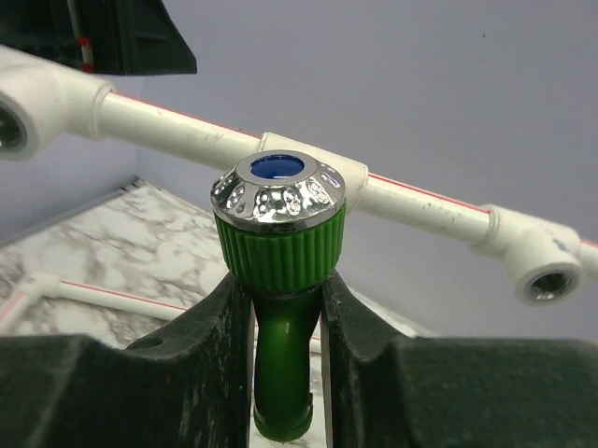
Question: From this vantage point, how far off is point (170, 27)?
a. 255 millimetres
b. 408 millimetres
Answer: a. 255 millimetres

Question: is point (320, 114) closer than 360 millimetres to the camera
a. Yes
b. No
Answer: b. No

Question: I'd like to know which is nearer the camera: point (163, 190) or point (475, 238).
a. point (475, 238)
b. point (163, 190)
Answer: a. point (475, 238)

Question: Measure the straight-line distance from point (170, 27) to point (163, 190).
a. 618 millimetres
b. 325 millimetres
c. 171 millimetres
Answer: a. 618 millimetres

